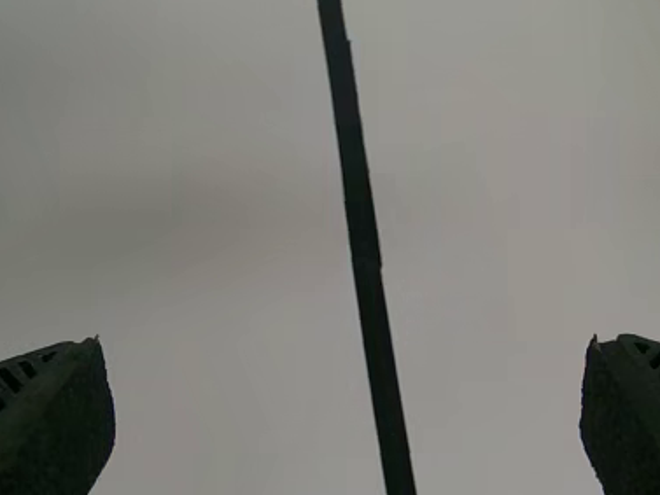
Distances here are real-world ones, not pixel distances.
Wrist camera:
(1) I'd like to know the distance between the spot at pixel column 207, row 210 and the spot at pixel column 517, row 310.
Solution: ~209 millimeters.
(2) What distance is the spot at pixel column 121, row 210 from the camera at?
Solution: ~451 millimeters.
(3) i need the depth for the spot at pixel column 550, row 467
Solution: ~396 millimeters.
